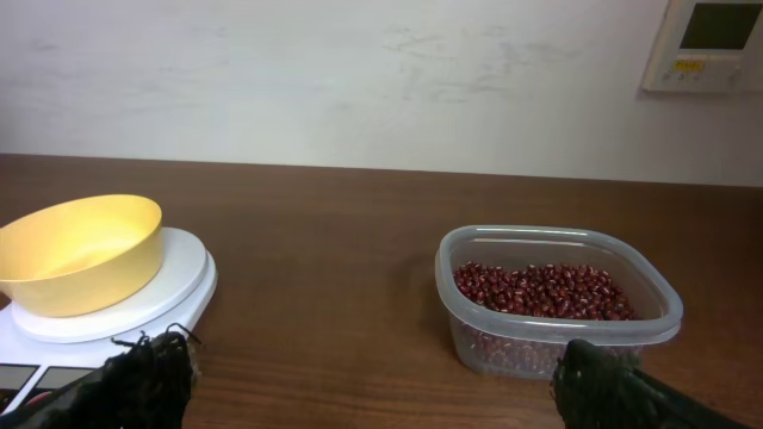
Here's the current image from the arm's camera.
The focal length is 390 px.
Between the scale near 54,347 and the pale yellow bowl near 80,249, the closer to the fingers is the scale.
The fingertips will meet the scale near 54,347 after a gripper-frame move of 9.1 inches to the left, 5.1 inches down and 5.3 inches forward.
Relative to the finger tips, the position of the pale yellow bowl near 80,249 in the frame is higher.
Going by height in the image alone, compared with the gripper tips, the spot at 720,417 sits lower.
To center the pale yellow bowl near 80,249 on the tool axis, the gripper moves 10.4 inches to the left and 3.9 inches down.
